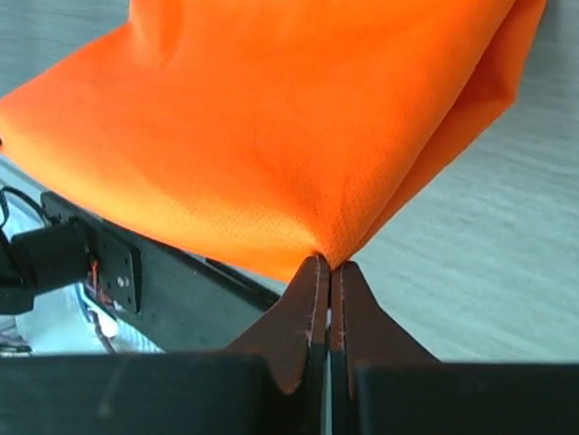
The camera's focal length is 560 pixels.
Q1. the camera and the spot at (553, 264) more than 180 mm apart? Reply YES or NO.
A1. YES

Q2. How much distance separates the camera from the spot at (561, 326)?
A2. 238 mm

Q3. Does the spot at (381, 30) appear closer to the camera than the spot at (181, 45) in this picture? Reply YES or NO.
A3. YES

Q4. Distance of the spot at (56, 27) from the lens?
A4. 540 mm

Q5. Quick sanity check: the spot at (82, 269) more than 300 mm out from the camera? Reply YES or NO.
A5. YES

